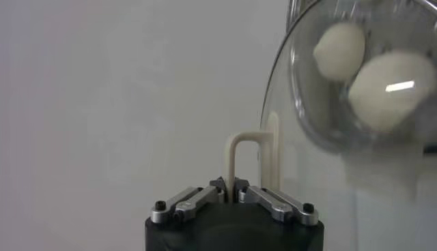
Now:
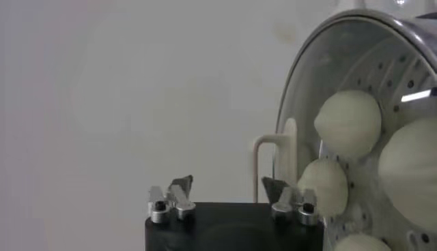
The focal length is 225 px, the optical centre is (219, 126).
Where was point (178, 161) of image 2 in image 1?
[188, 80]
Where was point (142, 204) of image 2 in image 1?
[155, 124]
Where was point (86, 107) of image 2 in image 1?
[91, 33]
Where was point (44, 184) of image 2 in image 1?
[58, 112]
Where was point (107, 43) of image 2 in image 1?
out of view
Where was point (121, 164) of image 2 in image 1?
[132, 86]
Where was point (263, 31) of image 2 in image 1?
out of view
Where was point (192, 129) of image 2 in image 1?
[200, 48]
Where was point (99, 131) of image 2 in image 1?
[107, 57]
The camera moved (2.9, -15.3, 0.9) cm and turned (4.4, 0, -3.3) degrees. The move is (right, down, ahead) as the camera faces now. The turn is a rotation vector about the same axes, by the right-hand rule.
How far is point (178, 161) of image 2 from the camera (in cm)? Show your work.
Same point in image 1: (188, 80)
Lens distortion: small
Without the rotation = (188, 80) rotated by (-4.4, 0, 3.3) degrees = (191, 96)
Parallax in y = 96 - 161 = -65 px
Pixels from centre = 96 - 126 = -30 px
Depth = (focal length · move down - pixels from centre · move ahead) / parallax = (225 · (-15.3) - (-30) · 0.9) / (-65) = (-3442.5 - (-27)) / (-65) = -3415.5 / (-65) = 52.5 cm
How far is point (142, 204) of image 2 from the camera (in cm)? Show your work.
Same point in image 1: (155, 124)
Lens distortion: small
Without the rotation = (155, 124) rotated by (-4.4, 0, 3.3) degrees = (155, 138)
Parallax in y = 138 - 204 = -66 px
Pixels from centre = 138 - 126 = 12 px
Depth = (focal length · move down - pixels from centre · move ahead) / parallax = (225 · (-15.3) - 12 · 0.9) / (-66) = (-3442.5 - 10.8) / (-66) = -3453.3 / (-66) = 52.3 cm
